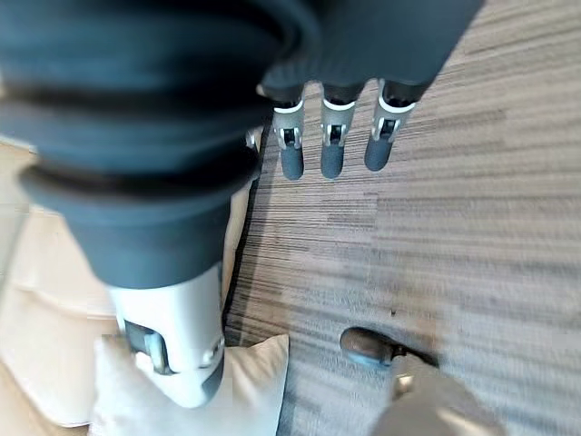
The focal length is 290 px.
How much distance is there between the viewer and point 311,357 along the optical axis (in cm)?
66.6

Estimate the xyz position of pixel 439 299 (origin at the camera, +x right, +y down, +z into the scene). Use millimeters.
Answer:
(313, 130, 559)

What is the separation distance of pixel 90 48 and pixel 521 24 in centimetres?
84.0

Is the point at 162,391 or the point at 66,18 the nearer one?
the point at 66,18

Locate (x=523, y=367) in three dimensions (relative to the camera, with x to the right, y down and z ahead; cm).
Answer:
(41.2, 22.8, 48.1)

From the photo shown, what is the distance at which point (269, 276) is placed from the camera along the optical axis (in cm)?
77.5

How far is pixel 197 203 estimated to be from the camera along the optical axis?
0.197ft

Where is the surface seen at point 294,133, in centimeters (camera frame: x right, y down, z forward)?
(0.8, -4.8, 13.9)

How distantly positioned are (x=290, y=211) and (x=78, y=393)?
0.587 metres

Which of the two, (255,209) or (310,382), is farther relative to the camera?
(255,209)

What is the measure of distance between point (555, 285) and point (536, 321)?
67 millimetres

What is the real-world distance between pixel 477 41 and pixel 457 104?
142mm

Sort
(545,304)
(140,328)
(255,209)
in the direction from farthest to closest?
(255,209) > (545,304) > (140,328)

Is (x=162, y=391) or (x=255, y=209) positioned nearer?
(x=162, y=391)

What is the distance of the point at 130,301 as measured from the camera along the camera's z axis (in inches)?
3.28

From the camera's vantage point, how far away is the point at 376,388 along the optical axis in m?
0.585

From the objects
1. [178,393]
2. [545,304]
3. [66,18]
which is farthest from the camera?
[545,304]

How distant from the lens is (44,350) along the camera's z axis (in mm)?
535

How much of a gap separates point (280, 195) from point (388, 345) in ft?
1.510

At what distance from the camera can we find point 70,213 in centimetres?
5.6

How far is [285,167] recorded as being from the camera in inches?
6.32

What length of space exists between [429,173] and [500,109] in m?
0.171

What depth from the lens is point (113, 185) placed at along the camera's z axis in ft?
0.173
